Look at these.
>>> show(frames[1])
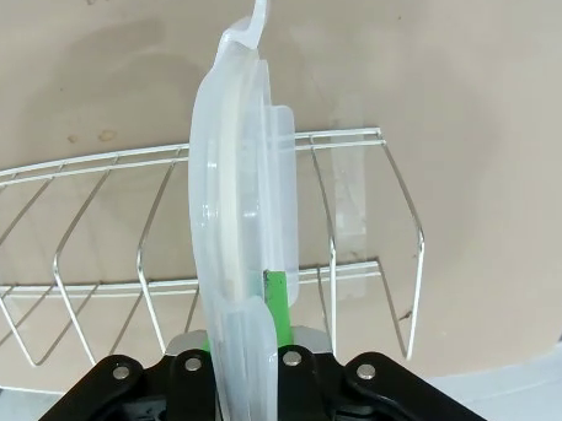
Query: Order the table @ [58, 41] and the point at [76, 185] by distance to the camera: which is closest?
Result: table @ [58, 41]
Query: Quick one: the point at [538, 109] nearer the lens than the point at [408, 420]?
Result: No.
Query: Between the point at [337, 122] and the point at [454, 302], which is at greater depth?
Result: point at [454, 302]
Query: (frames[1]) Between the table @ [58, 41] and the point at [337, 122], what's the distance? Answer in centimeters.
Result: 16.7
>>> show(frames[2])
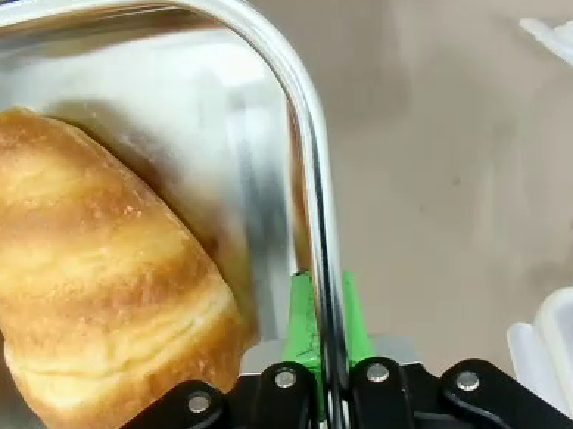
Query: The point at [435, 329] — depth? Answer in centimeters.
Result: 32.3
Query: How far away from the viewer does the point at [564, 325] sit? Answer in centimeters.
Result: 31.0
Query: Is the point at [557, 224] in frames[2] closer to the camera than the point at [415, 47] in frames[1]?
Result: No.
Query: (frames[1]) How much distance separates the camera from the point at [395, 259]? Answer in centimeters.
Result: 27.0
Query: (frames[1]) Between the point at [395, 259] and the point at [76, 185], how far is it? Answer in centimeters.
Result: 20.4
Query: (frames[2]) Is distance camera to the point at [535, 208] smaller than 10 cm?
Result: No.
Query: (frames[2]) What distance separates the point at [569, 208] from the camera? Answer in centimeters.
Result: 29.3
